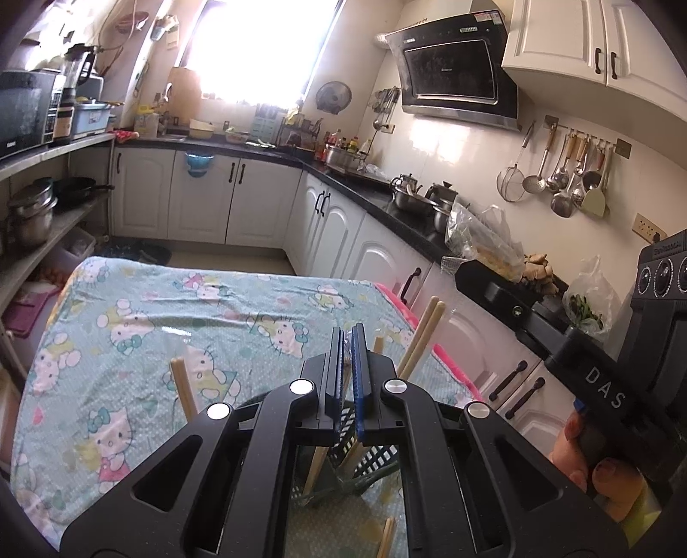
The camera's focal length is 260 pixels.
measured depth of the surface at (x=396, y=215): 84 cm
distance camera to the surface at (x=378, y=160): 183 cm
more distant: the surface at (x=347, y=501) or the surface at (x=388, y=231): The surface at (x=388, y=231)
